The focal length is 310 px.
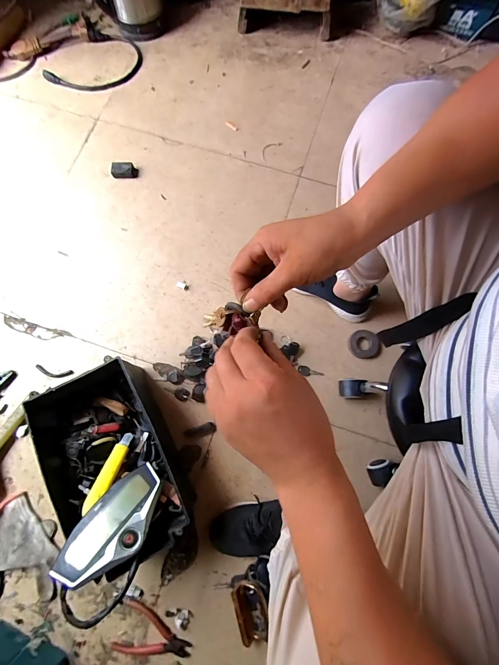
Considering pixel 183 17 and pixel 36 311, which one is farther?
pixel 183 17

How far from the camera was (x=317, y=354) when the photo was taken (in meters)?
0.719

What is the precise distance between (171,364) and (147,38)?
0.977 m

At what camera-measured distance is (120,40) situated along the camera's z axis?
91.7 centimetres

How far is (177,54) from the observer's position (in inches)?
36.09

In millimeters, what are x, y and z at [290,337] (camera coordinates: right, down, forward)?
(97, 12, 723)

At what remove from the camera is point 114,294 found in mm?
745

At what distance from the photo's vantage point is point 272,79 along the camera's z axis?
903 millimetres

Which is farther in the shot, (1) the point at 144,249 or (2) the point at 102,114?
(2) the point at 102,114

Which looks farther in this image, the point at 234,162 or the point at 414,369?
the point at 234,162

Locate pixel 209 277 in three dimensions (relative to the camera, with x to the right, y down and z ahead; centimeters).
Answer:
(-9.9, -13.7, 75.9)

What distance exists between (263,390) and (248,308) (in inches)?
3.88

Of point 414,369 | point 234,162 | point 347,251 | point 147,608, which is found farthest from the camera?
point 234,162

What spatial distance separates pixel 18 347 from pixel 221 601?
0.699 metres

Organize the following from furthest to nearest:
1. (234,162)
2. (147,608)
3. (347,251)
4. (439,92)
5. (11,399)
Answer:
1. (234,162)
2. (11,399)
3. (147,608)
4. (439,92)
5. (347,251)

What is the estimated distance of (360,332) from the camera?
72.5cm

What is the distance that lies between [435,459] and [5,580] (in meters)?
0.828

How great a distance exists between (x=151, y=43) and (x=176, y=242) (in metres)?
0.645

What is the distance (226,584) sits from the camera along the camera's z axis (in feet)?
1.993

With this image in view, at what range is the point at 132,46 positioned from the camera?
895 millimetres

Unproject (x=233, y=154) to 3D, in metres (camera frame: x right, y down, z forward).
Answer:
(-0.043, -0.486, 0.840)

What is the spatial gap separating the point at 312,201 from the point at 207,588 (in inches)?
36.08

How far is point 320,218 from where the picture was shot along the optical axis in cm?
25.7
